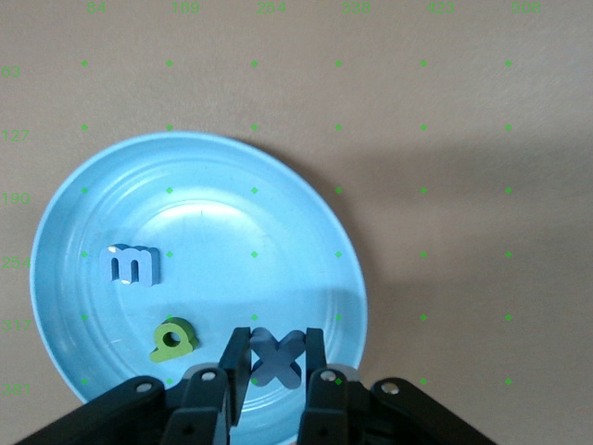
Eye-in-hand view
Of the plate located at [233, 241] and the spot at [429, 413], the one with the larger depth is the plate located at [233, 241].
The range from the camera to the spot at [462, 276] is 20.7 centimeters.
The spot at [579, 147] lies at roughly 18.6 centimeters from the camera.
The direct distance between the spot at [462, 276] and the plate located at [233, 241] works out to 13.6 centimeters.
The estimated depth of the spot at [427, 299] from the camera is 21.2 centimeters.
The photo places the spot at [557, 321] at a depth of 20.5 centimeters.
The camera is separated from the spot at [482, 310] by 20.9 centimeters.
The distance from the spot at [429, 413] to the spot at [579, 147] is 16.9 centimeters.
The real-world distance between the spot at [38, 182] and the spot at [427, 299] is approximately 25.5 centimeters.
